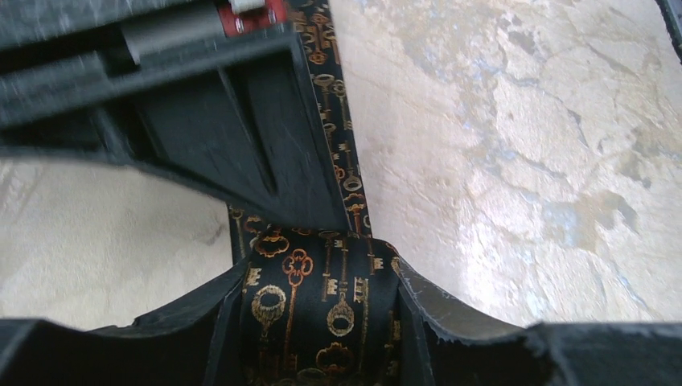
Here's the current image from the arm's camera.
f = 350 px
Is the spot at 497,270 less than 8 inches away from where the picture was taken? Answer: Yes
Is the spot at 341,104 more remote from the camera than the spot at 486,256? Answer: Yes
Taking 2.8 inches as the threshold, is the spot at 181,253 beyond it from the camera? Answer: Yes
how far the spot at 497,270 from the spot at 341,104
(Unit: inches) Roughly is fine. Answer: About 5 inches, straight-line.
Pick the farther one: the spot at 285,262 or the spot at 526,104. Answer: Probably the spot at 526,104.
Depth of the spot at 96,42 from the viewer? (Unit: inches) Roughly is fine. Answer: 4 inches or so.
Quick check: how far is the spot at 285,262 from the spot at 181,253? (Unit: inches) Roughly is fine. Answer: Around 3 inches, point to point.
